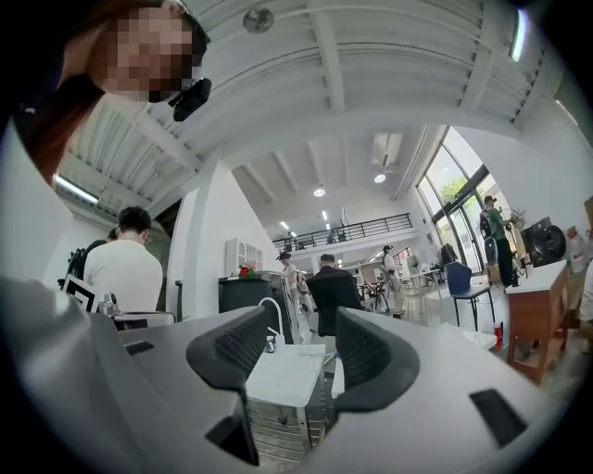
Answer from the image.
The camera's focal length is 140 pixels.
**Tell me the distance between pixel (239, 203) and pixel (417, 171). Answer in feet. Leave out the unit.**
23.1

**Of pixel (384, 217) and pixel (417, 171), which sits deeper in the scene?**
pixel (384, 217)

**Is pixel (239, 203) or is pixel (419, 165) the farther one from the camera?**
pixel (419, 165)

